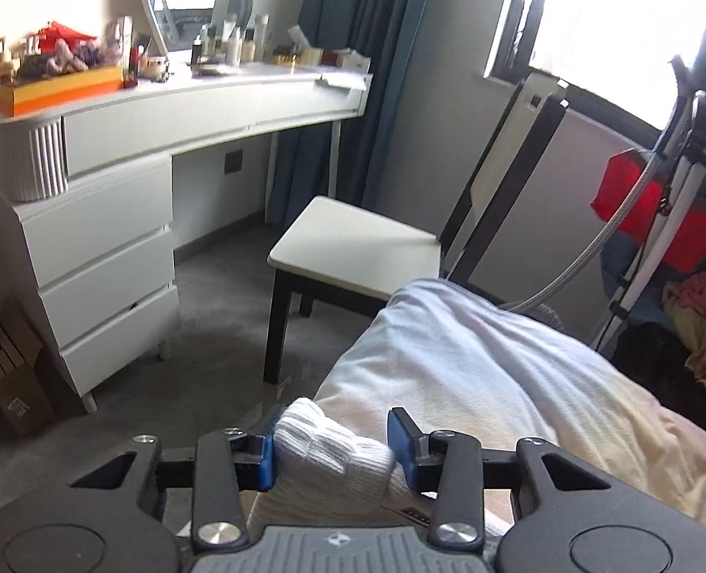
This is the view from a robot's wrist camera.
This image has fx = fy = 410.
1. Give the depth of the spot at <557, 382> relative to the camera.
36.5 cm
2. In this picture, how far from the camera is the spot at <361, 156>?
155.1 cm
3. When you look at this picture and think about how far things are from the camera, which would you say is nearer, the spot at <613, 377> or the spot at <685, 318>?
The spot at <613, 377>
